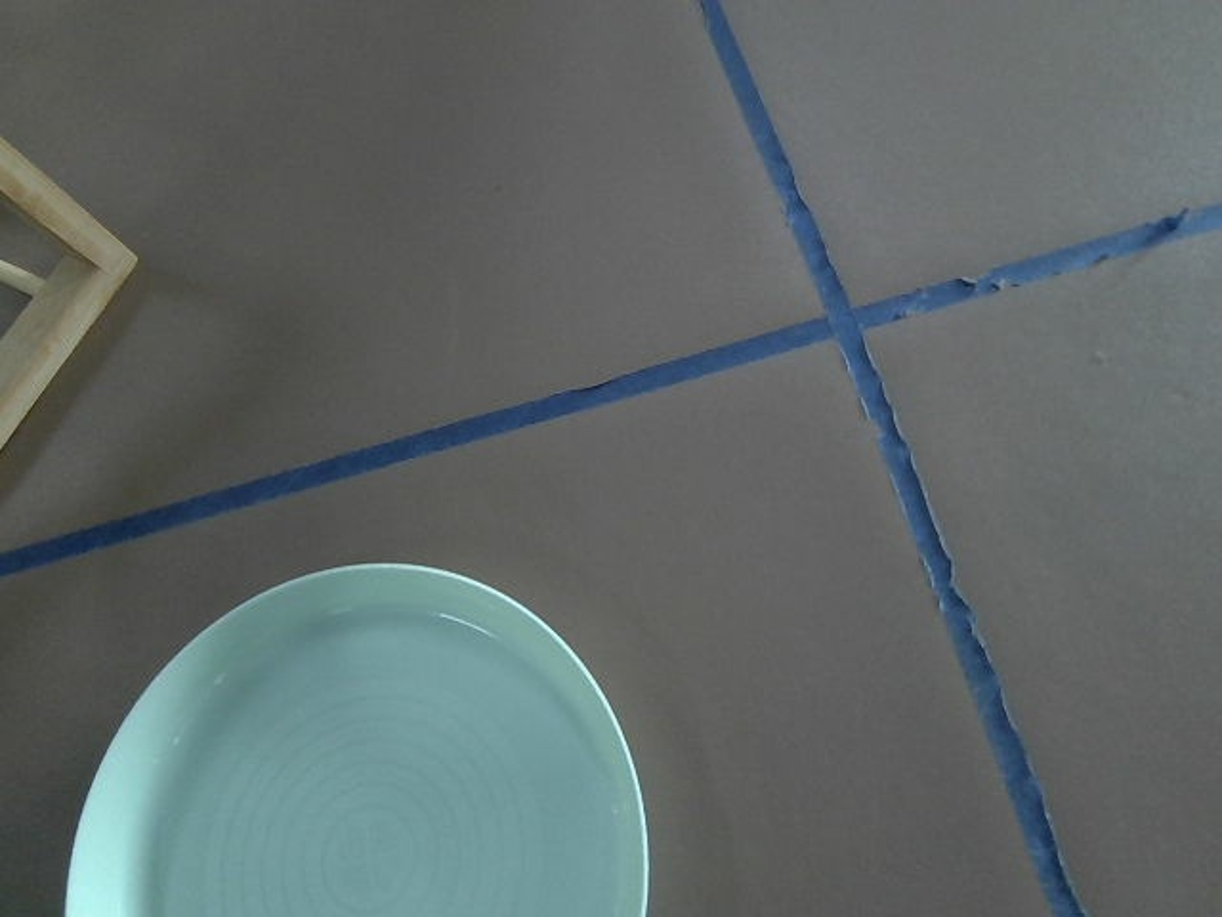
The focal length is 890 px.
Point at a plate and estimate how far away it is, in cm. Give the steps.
Position in the image: (363, 765)
Endpoints: (113, 740), (625, 740)
Apparent span = 625 - 113 = 512 px
True span ≈ 17.3 cm
Distance = focal length * true span / apparent span = 890 * 17.3 / 512 = 30.1 cm
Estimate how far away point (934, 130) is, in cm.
35.8
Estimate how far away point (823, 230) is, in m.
0.348
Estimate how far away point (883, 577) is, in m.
0.298
